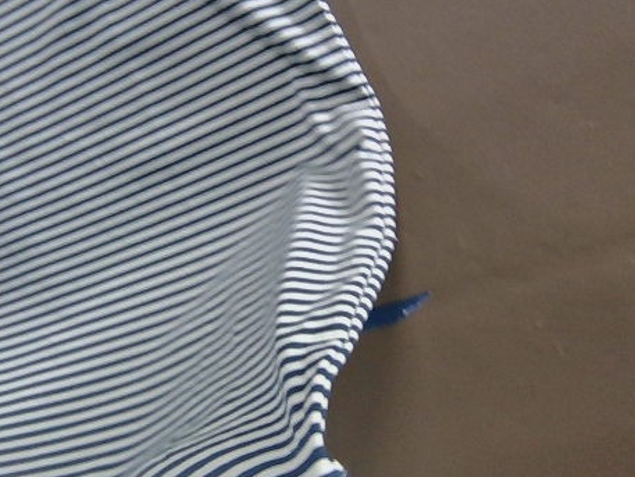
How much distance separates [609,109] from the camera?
0.931ft

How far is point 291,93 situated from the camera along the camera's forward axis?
1.003ft

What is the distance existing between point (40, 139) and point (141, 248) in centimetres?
7.9

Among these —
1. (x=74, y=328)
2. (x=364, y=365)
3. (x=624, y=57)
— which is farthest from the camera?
(x=74, y=328)

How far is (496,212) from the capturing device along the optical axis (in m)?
0.300

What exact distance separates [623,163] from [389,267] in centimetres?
11.1

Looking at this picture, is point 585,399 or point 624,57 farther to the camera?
point 585,399

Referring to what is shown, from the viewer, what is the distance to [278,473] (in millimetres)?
177

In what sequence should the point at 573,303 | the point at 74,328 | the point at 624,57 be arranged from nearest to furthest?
the point at 624,57 < the point at 573,303 < the point at 74,328

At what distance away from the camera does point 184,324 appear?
321mm

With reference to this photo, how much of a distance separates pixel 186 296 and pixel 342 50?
144 millimetres

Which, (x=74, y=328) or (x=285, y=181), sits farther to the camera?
(x=74, y=328)

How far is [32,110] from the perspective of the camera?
1.086 ft

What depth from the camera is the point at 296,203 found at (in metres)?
0.301

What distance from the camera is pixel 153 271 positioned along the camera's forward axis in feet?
1.103

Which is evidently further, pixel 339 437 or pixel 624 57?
pixel 339 437

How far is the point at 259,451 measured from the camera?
0.193 metres

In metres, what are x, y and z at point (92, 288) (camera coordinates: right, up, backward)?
(-0.123, -0.027, -0.345)

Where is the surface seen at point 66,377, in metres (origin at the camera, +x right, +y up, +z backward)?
(-0.134, -0.074, -0.338)

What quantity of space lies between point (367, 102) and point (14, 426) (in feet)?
0.819

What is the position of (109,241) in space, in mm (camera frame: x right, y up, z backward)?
(-112, -2, -339)

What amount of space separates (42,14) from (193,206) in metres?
0.126

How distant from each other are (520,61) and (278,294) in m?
0.147
